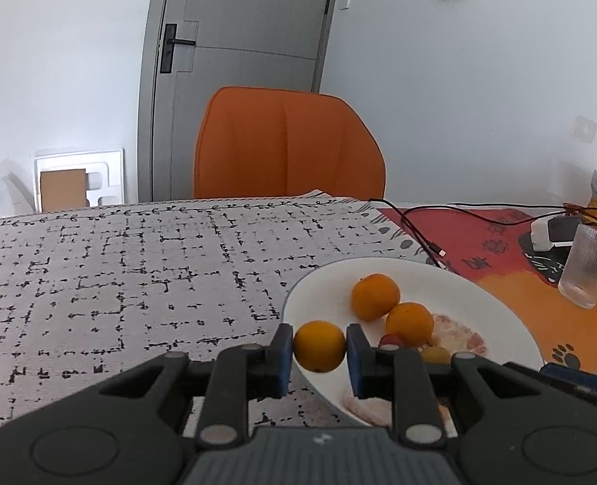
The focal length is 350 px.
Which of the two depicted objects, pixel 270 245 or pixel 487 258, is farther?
pixel 487 258

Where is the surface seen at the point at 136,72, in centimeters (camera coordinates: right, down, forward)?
(-72.8, -75.1, 129.9)

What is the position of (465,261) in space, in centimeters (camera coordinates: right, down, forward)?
(22.8, 2.6, 44.0)

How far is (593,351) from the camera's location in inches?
10.98

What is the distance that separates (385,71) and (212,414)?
136.3 centimetres

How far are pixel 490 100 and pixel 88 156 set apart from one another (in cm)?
158.9

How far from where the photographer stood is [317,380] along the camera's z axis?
0.617 feet

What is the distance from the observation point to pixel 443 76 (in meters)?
0.943

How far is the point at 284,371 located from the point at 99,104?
1630mm

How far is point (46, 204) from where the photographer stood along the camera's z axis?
1310mm

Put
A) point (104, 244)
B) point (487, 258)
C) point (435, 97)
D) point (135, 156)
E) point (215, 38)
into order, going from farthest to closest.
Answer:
point (135, 156), point (215, 38), point (435, 97), point (487, 258), point (104, 244)

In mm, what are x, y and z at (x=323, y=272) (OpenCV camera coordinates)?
(21, 25, 289)

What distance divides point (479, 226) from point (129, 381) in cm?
62.4

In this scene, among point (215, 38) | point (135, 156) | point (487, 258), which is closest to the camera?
point (487, 258)

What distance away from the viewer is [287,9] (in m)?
1.408

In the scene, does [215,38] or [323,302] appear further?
[215,38]

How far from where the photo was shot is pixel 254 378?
0.306 ft

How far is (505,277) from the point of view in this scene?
0.412 metres

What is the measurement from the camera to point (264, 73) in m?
1.531

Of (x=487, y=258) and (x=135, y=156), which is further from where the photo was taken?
(x=135, y=156)

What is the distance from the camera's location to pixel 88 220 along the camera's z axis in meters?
0.388

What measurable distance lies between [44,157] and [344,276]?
1.609 meters

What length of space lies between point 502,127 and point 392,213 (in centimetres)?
53.5
